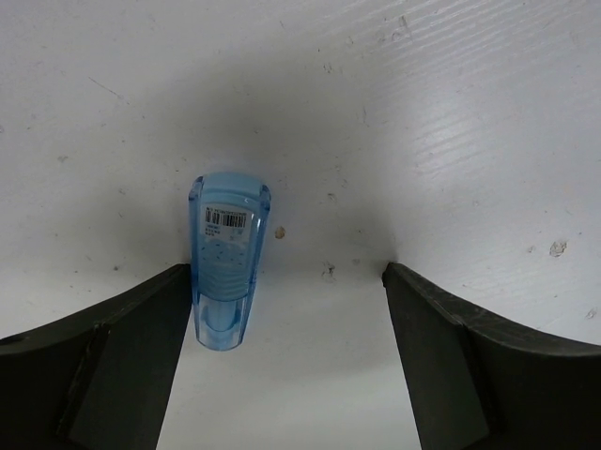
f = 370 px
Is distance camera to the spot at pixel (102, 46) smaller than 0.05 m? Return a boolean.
false
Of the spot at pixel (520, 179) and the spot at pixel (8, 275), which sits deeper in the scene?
The more distant is the spot at pixel (8, 275).
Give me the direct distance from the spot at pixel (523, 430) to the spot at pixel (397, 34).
I'd say 0.097 m.
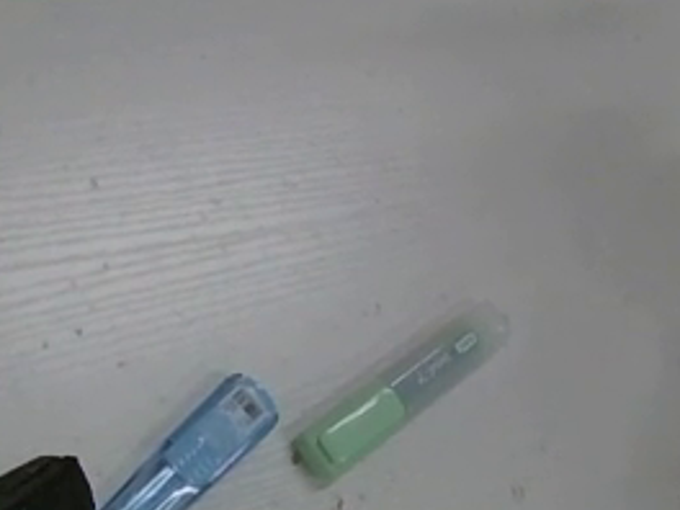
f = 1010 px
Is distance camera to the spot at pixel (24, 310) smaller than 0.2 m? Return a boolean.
false
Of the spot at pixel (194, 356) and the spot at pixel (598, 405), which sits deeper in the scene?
The more distant is the spot at pixel (598, 405).
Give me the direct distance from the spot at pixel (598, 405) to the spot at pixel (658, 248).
I'd say 0.102 m.
